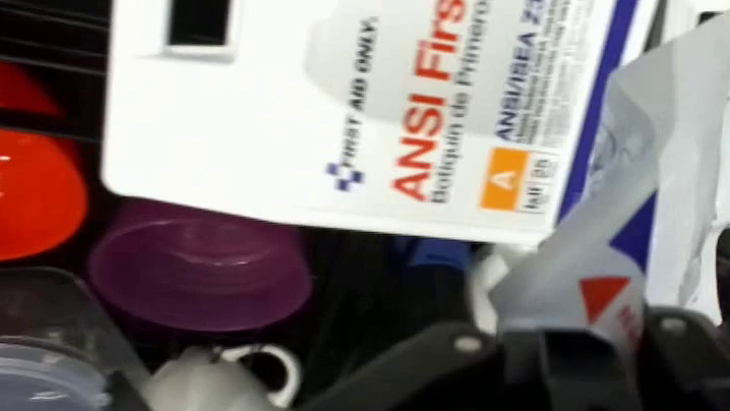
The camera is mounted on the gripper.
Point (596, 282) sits 0.12 meters from the camera.
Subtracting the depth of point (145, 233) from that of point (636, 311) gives -0.28 meters.
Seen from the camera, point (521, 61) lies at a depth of 0.29 meters.
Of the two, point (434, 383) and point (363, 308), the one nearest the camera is point (434, 383).
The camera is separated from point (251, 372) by 0.56 meters.
